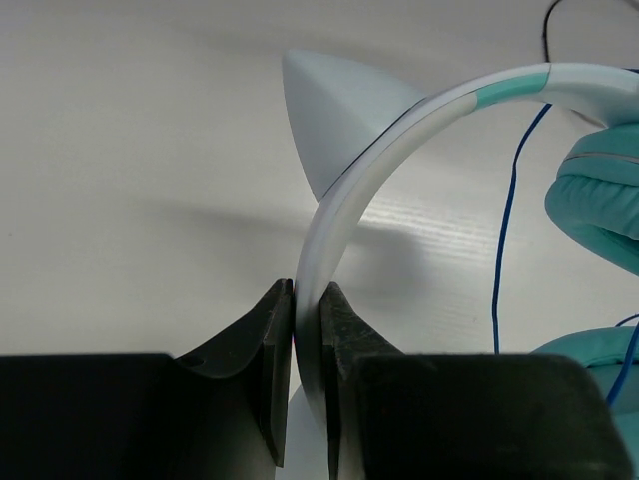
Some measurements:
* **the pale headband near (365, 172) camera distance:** 0.11 metres
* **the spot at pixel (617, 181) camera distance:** 0.12 metres
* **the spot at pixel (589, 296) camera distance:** 0.32 metres
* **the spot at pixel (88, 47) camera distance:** 0.29 metres
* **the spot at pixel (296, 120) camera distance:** 0.13 metres
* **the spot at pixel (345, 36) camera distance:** 0.31 metres
